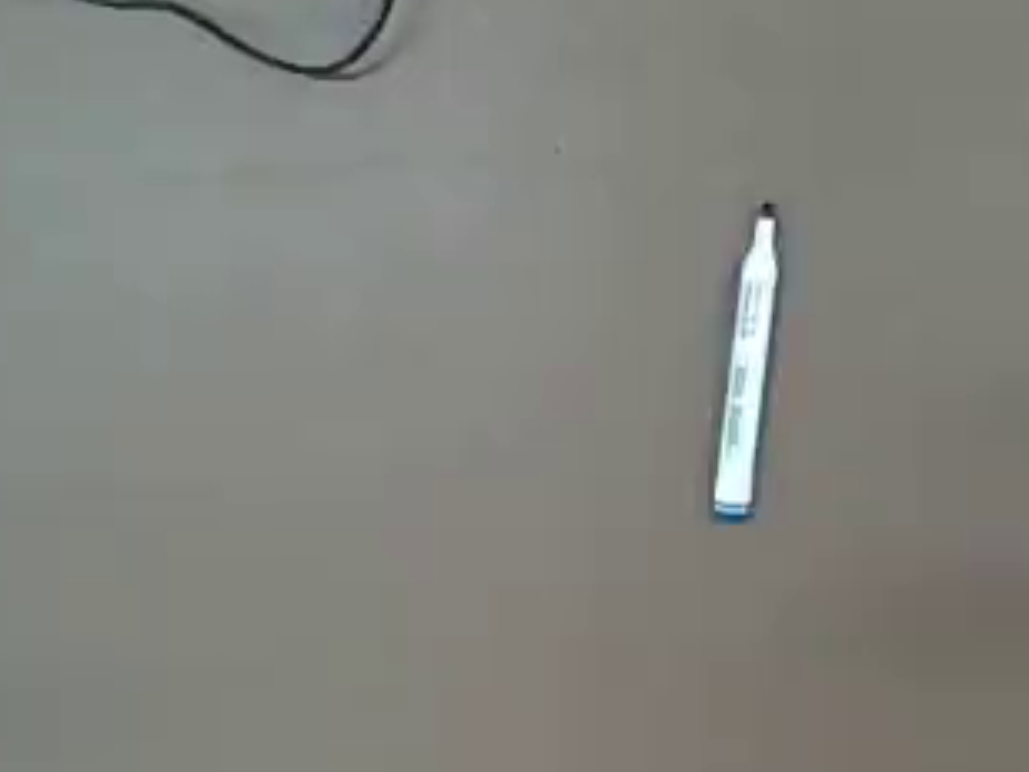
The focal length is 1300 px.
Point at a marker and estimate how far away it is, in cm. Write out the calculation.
Pixel: (756, 275)
Endpoints: (731, 520), (766, 205)
Size in pixels = √((766 − 731)² + (520 − 205)²) = 317 px
Physical size ≈ 13.7 cm
Depth = focal length × physical size ÷ size in pixels = 1300 × 13.7 ÷ 317 = 56.2 cm
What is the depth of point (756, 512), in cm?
58.3
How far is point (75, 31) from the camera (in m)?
0.548
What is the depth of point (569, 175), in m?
0.556
